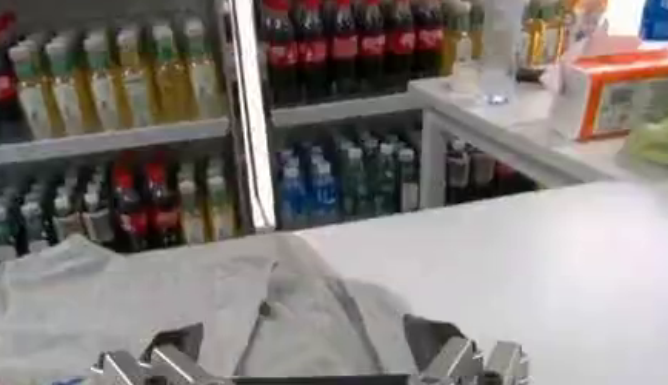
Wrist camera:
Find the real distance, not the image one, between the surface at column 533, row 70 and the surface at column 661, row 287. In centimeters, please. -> Approx. 76.0 centimeters
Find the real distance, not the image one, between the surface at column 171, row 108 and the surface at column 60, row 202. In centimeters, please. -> Approx. 33.3 centimeters
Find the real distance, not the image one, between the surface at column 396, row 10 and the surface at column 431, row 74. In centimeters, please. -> Approx. 17.5 centimeters
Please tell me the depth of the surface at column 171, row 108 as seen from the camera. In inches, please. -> Approx. 44.2 inches
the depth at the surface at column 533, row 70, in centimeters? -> Approx. 105.0 centimeters
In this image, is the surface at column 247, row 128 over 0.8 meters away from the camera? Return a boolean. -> True
